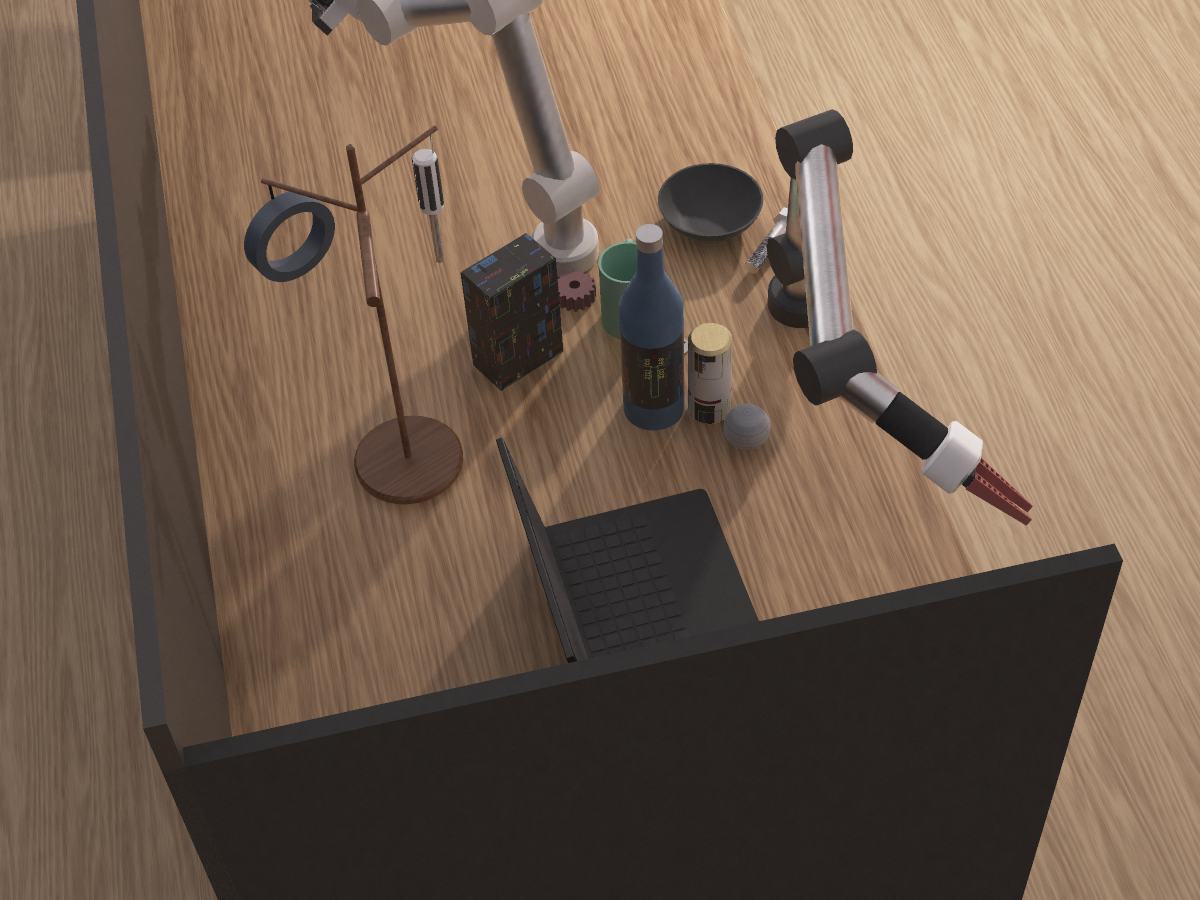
[request] Give the depth of the gear seen at (576,290) relative to the camera. Give it in cm. Leave out the unit.
[reply] 246
[request] distance camera the box seen at (513,311)
Give it in cm. Leave out the unit.
[reply] 230
[request] Are the camera and pixel (1010,259) separated by more than 220 centimeters? Write 1 for yes and 0 for no.
[reply] 1
[request] ok so pixel (364,19) and pixel (1037,762), which one is further away from the camera in this shot
[reply] pixel (364,19)
[request] I'd like the distance from the camera to the ball seen at (747,426). Give it in cm. Leave out the unit.
[reply] 227
[request] How far does the bottle seen at (652,339) lie from the point of view of this shot? Give it in cm. Leave out the unit.
[reply] 221
